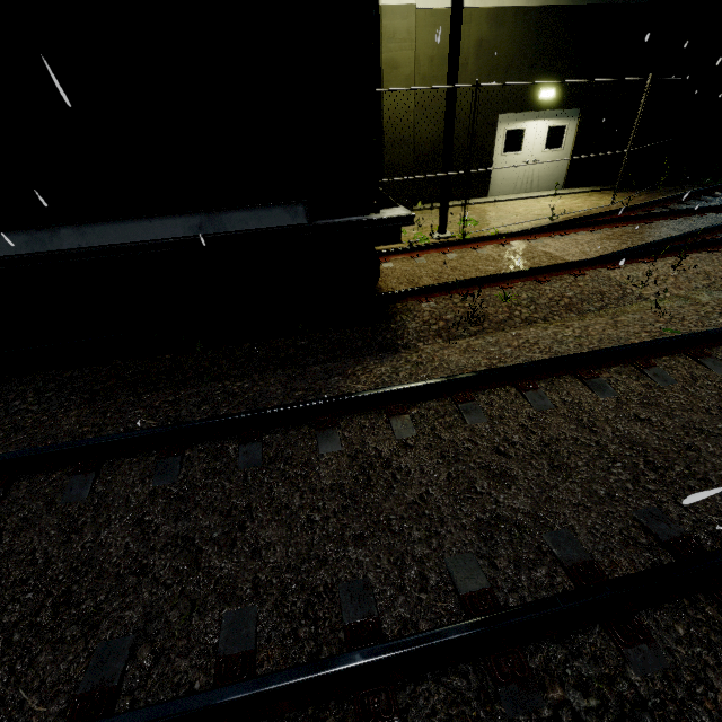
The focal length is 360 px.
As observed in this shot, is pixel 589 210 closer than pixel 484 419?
No

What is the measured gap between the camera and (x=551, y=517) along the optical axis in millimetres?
2641

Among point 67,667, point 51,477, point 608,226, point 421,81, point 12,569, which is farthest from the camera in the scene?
point 421,81

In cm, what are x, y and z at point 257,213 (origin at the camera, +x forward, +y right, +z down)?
(434, -124, -177)

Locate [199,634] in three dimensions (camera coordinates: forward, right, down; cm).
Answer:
(215, -96, 163)

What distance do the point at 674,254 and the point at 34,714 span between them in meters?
9.78

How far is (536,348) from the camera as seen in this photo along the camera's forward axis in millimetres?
4555

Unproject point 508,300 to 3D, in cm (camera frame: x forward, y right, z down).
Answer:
(562, 229, -94)

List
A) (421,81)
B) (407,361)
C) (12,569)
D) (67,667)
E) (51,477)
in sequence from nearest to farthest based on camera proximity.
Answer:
(67,667) → (12,569) → (51,477) → (407,361) → (421,81)

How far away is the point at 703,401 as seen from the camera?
3.56 metres

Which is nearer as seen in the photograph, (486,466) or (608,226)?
(486,466)

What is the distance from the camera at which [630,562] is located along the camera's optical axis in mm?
2340

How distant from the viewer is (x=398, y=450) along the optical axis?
3252mm

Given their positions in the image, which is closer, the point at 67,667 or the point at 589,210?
the point at 67,667

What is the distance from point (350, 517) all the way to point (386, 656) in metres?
0.98

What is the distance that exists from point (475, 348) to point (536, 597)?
3.01 m

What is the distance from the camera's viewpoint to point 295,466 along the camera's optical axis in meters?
3.17

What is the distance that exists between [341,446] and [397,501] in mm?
758

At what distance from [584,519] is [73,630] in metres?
3.44

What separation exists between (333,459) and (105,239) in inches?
141

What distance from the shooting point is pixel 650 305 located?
564 cm

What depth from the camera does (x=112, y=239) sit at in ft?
13.5

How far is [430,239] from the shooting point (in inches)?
366
